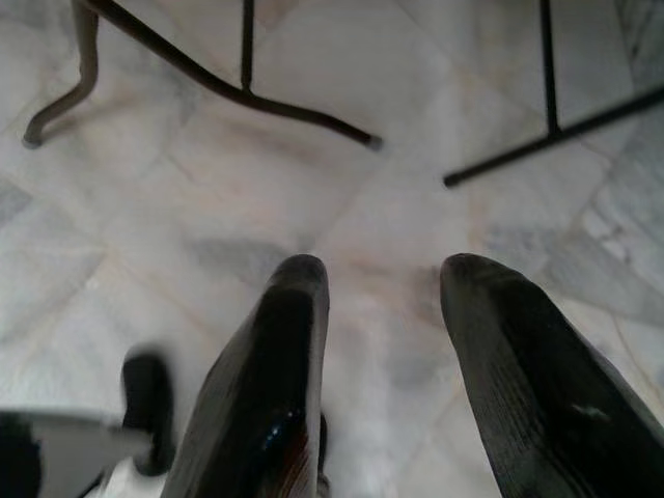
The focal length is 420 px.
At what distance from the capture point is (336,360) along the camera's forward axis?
657 millimetres

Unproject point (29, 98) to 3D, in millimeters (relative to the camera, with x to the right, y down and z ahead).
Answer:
(-585, -289, 805)

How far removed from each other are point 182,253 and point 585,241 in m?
0.67

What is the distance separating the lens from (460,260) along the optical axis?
0.11 metres

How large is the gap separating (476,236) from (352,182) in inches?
8.88

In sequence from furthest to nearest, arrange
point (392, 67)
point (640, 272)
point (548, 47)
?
1. point (392, 67)
2. point (640, 272)
3. point (548, 47)

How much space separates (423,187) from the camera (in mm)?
708

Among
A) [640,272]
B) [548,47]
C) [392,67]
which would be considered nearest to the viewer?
[548,47]

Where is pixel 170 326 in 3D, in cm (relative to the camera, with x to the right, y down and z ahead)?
(-26.1, 12.8, 67.7)

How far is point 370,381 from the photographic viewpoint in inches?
25.50

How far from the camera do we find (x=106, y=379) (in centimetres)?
66.6

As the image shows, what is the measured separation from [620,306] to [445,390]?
31.1 cm

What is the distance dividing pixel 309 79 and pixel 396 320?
1.566 ft

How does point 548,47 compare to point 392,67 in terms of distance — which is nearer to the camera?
point 548,47

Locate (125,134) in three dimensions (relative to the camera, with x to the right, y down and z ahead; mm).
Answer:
(-378, -206, 761)

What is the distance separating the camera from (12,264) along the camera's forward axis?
2.353 ft

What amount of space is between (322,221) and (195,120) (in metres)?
0.30

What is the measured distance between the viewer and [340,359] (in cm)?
65.6

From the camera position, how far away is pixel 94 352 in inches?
26.60

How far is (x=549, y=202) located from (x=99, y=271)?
0.77 metres

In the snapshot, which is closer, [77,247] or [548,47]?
[548,47]

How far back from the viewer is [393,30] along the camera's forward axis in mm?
838

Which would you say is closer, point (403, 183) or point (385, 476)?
point (385, 476)
